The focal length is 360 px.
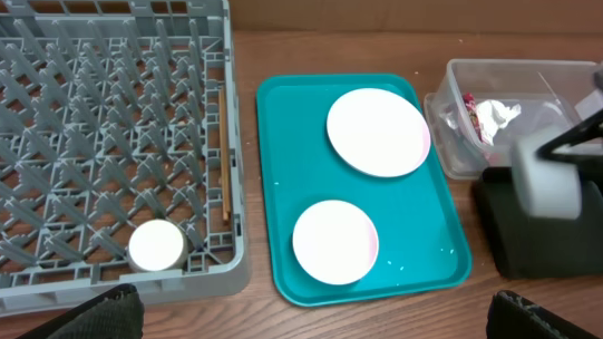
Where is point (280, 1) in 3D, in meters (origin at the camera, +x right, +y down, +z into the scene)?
(-0.040, -0.323, 0.703)

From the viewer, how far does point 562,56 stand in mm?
821

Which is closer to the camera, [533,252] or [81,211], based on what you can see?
[81,211]

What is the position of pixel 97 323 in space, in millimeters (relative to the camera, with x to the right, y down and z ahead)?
(-43, 33, 78)

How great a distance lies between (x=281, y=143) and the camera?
2.051ft

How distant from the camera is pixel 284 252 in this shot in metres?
0.530

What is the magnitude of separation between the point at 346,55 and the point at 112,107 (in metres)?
0.447

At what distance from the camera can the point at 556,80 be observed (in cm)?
68.9

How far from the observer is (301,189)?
0.585 meters

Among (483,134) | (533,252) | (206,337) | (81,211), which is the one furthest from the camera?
(483,134)

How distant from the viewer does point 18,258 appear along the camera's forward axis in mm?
466

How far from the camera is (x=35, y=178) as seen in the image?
0.517 metres

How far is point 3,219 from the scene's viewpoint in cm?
51.1

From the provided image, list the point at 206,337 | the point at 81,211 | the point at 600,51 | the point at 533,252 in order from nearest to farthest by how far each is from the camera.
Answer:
the point at 206,337, the point at 81,211, the point at 533,252, the point at 600,51

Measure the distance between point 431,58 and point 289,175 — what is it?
42.6 cm

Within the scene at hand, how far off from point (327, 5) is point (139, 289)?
1.971 feet

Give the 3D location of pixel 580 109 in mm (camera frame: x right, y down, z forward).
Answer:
(550, -118, 687)

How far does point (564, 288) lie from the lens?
1.795 feet

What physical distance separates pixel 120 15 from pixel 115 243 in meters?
0.406

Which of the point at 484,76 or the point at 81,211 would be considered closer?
the point at 81,211

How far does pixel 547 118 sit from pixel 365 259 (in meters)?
0.516

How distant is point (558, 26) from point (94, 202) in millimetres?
1038
